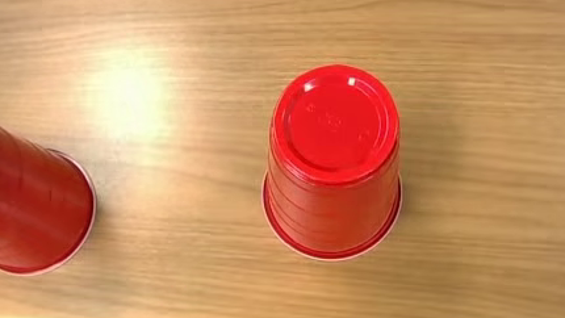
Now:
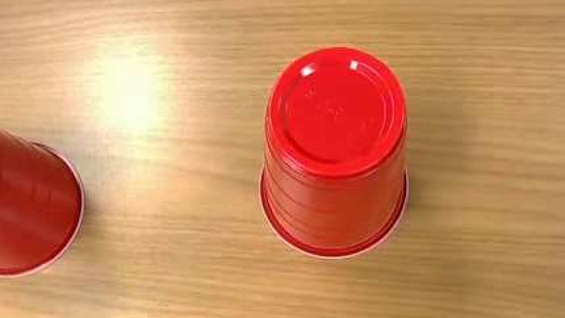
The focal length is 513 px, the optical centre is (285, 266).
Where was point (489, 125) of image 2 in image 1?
[479, 136]
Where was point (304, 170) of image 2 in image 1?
[305, 177]
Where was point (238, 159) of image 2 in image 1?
[242, 166]
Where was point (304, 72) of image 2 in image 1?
[305, 88]
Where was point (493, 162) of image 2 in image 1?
[482, 171]
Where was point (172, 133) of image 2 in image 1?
[180, 141]
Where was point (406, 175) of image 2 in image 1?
[400, 182]
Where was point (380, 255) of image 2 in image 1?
[375, 258]
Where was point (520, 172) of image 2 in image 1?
[508, 181]
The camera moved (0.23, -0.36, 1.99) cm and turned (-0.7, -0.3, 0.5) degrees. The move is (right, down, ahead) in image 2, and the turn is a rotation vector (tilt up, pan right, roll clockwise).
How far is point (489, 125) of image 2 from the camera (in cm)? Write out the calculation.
Same point in image 1: (479, 136)
Lens distortion: small
With the camera's turn undone = (479, 136) rotated by (0.7, 0.3, -0.5) degrees = (482, 127)
Parallax in x = 482 − 489 = -7 px, too small to triangulate
Depth by eye ≈ 33.9 cm
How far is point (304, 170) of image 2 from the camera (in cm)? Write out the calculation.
Same point in image 1: (305, 177)
Lens distortion: small
With the camera's turn undone = (305, 177) rotated by (0.7, 0.3, -0.5) degrees = (307, 170)
Parallax in x = 307 − 304 = 3 px, too small to triangulate
Depth by eye ≈ 22.7 cm
